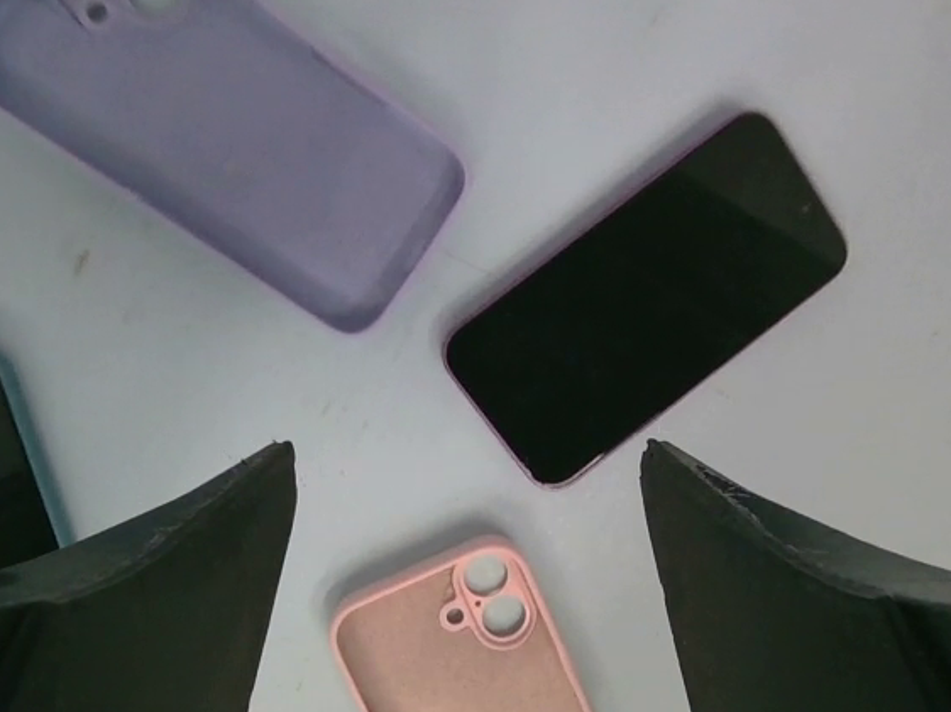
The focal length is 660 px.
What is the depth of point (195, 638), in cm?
9.7
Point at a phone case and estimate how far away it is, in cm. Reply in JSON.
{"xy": [467, 704], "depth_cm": 24.9}
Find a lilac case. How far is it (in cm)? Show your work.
Pixel: (186, 95)
Opposite edges: (153, 205), (275, 20)
Size in pixels = √((275 − 153)² + (205 − 20)²) = 222 px
Actual size ≈ 7.2 cm
Depth = focal length × actual size ÷ size in pixels = 660 × 7.2 ÷ 222 = 21.4 cm
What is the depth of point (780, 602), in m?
0.08
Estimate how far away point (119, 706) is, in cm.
7.6
